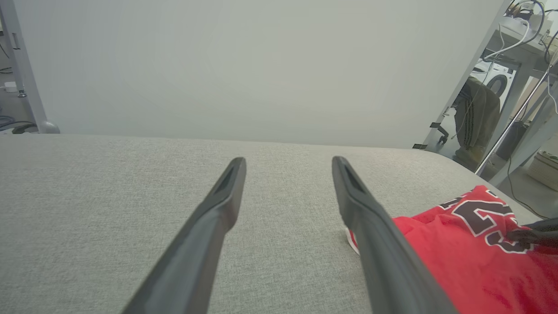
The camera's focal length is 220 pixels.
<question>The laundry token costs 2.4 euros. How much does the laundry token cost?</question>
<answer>2.4 euros</answer>
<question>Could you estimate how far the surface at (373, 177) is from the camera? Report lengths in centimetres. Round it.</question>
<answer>39</answer>
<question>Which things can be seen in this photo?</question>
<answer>Two gripper fingers, a piece of fabric with lettering or numbering, a table surface, a plain panel, and some cables and equipment in the background.</answer>
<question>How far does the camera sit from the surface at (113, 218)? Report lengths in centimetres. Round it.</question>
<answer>22</answer>
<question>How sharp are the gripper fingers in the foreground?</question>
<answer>Slightly blurry</answer>
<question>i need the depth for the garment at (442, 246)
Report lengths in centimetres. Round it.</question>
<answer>25</answer>
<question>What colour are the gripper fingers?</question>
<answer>The gripper fingers are dark grey.</answer>
